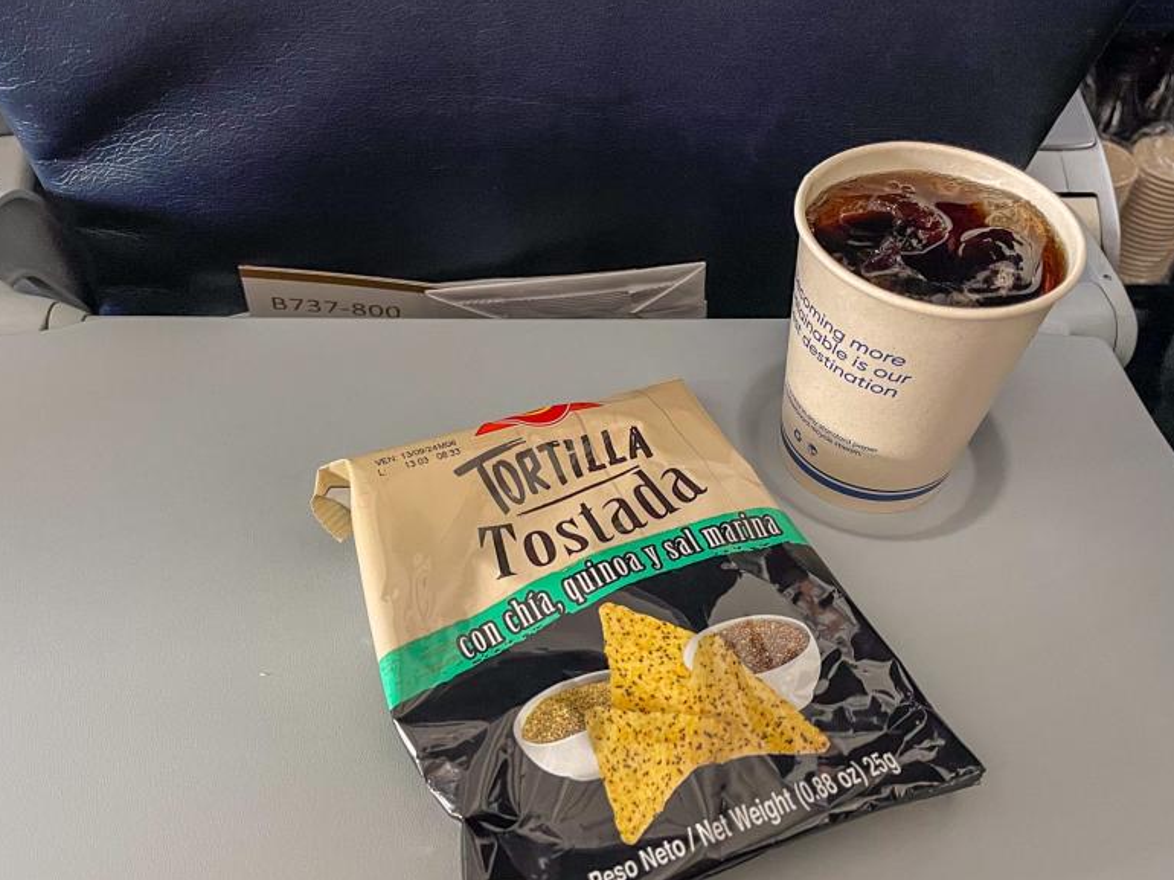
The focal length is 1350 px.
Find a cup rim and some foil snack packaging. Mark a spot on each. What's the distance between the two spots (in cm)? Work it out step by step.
Cup rim: at (955, 168), depth ≈ 35.9 cm
Foil snack packaging: at (618, 661), depth ≈ 32.4 cm
Gap across the image ≈ 15.5 cm
Depth gap = 35.9 - 32.4 = 3.5 cm
Straight-line distance = sqrt(gap across the image^2 + depth gap^2) = sqrt(15.5^2 + 3.5^2) = 15.9 cm
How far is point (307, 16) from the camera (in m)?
0.376
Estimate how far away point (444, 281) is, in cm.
46.6
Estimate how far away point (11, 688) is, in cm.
33.4
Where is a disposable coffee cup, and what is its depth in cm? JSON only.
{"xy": [898, 346], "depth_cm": 33.7}
